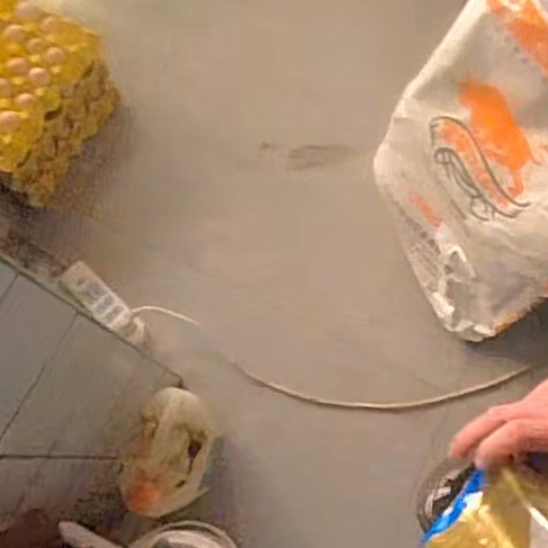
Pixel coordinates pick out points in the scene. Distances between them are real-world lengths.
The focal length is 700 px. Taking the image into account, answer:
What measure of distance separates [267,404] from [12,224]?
58.5cm

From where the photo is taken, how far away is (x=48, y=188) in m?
1.39

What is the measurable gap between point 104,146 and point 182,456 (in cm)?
66.7

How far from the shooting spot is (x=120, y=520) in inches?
40.29

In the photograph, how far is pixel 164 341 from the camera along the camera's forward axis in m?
1.33

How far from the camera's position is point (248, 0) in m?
1.82

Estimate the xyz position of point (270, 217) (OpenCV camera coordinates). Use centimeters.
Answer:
(-0.7, -11.9, 146.1)

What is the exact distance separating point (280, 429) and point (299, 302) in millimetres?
249

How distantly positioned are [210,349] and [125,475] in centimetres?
33.8

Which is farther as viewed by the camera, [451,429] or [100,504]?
[451,429]

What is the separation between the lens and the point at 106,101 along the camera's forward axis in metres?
1.43

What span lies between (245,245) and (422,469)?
0.55m

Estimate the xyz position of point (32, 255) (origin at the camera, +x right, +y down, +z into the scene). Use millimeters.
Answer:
(-461, -36, 1354)

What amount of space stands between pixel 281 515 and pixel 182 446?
0.30m

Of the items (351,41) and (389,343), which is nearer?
(389,343)

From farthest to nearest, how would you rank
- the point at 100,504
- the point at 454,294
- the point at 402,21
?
the point at 402,21, the point at 454,294, the point at 100,504

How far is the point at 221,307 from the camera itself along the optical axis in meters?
1.39

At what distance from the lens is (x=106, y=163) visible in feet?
4.68

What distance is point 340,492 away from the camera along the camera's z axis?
1288 millimetres

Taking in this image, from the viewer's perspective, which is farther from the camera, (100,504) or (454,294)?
(454,294)

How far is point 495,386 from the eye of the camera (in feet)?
4.24

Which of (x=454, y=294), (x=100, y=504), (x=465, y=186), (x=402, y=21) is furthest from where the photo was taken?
(x=402, y=21)

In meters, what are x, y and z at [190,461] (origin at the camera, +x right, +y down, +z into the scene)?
(-0.125, 0.282, 1.089)
